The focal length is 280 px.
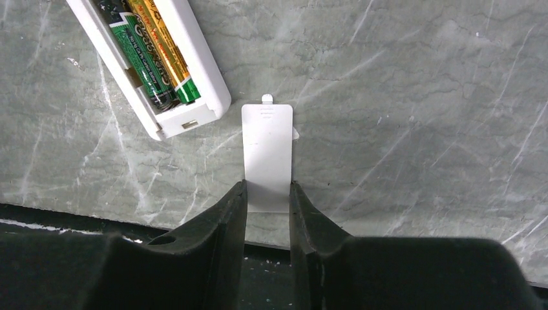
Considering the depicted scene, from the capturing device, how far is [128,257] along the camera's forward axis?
38 millimetres

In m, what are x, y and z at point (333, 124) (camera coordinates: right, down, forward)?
(0.026, -0.014, 0.136)

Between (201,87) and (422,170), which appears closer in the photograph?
(201,87)

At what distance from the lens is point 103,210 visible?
0.531ft

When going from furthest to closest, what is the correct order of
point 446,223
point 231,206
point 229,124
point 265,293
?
point 265,293 → point 446,223 → point 229,124 → point 231,206

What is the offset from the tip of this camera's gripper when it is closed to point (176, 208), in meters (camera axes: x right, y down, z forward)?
(-0.053, 0.013, 0.011)

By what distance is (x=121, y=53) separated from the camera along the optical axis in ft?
0.344

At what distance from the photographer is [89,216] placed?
6.50 inches

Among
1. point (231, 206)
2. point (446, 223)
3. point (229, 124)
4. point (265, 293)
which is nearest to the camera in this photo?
point (231, 206)

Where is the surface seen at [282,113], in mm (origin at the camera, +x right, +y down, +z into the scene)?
(2, -19, 132)

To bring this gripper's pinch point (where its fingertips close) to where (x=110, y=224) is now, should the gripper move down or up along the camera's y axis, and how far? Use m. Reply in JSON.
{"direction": "down", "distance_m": 0.024}

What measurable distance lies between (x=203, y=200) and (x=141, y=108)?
6.4 centimetres

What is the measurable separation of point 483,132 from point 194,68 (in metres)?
0.137

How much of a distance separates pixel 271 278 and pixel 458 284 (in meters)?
0.168

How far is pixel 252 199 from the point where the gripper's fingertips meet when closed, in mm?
11

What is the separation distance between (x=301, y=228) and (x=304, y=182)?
0.216 ft

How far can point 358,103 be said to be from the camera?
131 mm

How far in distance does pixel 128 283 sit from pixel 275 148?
0.105 meters

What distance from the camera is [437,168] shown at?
0.145 meters

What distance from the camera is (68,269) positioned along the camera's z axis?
1.21 inches

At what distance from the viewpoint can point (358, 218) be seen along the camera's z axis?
0.525 ft

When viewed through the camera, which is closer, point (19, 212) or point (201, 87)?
point (201, 87)

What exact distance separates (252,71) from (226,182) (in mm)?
61

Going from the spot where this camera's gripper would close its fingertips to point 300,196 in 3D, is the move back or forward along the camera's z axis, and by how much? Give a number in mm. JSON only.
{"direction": "back", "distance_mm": 30}

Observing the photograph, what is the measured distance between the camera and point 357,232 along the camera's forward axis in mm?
165

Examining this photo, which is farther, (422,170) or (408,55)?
(422,170)

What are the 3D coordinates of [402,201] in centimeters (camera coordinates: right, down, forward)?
(6.9, 2.7, 15.5)
